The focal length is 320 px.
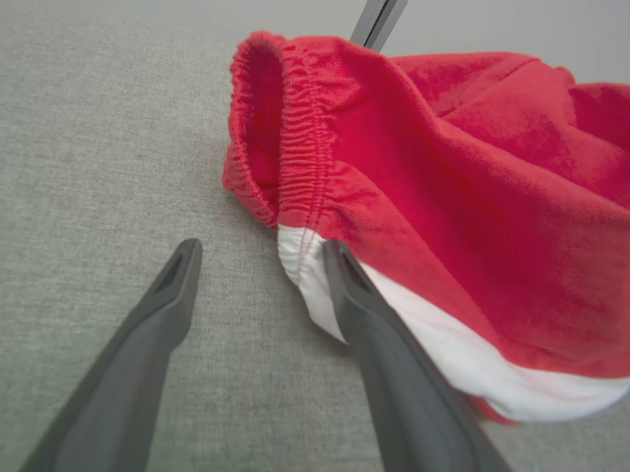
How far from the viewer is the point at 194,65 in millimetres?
204

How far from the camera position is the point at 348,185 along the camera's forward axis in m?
0.114

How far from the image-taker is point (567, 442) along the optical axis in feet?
0.466

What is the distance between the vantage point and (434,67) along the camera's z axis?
0.142 meters

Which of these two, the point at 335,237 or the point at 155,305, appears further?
the point at 335,237

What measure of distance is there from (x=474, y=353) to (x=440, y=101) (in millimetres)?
100

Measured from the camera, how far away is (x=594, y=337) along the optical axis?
11.8cm

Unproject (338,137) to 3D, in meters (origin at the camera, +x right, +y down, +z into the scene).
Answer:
(0.009, -0.037, 0.123)

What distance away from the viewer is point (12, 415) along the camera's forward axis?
0.245 ft

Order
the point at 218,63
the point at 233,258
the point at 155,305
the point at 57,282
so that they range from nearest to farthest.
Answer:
the point at 155,305, the point at 57,282, the point at 233,258, the point at 218,63

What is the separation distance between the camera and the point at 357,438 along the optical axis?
0.109 metres

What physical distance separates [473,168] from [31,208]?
15.8 cm

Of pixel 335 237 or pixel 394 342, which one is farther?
pixel 335 237

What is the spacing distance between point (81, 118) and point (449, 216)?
169mm

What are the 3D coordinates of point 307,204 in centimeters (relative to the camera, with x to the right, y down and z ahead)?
(-0.3, -1.1, 11.0)

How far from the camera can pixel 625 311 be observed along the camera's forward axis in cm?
10.9

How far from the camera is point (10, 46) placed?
15.4 cm

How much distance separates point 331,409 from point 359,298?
0.170 feet

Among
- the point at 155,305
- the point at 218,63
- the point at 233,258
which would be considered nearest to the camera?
the point at 155,305

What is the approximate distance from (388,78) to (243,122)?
0.180ft

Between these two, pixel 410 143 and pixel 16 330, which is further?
pixel 410 143

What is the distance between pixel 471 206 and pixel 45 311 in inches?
5.68

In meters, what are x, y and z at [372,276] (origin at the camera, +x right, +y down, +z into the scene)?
(0.019, 0.014, 0.113)
